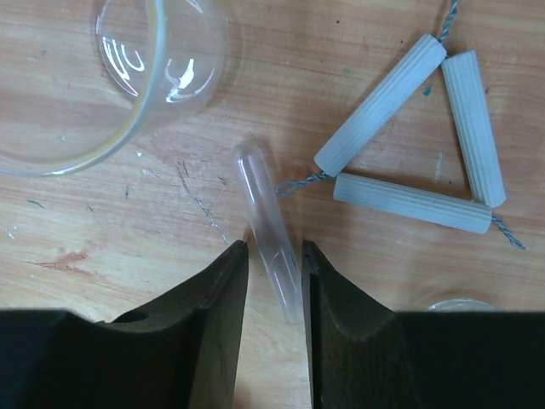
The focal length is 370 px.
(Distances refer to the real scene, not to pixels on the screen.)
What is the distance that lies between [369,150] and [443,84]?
33 millimetres

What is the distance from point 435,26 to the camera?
118mm

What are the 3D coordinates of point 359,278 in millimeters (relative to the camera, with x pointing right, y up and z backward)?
(37, -31, -153)

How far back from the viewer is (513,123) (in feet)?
0.412

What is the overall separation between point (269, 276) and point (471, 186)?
8.7cm

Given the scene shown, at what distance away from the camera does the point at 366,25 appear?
4.73 inches

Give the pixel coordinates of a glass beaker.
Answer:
(154,85)

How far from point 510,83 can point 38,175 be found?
0.182 metres

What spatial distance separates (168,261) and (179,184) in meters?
0.036

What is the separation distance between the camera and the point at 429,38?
0.113m

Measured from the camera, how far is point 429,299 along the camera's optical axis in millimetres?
153

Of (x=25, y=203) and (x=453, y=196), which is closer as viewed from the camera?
(x=453, y=196)

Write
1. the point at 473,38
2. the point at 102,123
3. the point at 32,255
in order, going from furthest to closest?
1. the point at 32,255
2. the point at 102,123
3. the point at 473,38

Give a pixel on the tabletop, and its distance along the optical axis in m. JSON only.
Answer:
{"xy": [60, 231], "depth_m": 0.160}

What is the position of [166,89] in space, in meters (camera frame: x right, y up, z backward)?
(-0.038, 0.042, -0.135)

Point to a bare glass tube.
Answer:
[261, 200]

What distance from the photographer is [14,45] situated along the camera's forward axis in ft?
0.444

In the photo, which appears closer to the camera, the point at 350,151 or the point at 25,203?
the point at 350,151

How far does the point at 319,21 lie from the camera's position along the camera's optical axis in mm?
121

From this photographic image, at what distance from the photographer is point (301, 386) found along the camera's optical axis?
0.177 metres

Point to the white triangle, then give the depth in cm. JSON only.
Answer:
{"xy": [412, 204], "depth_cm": 12.9}
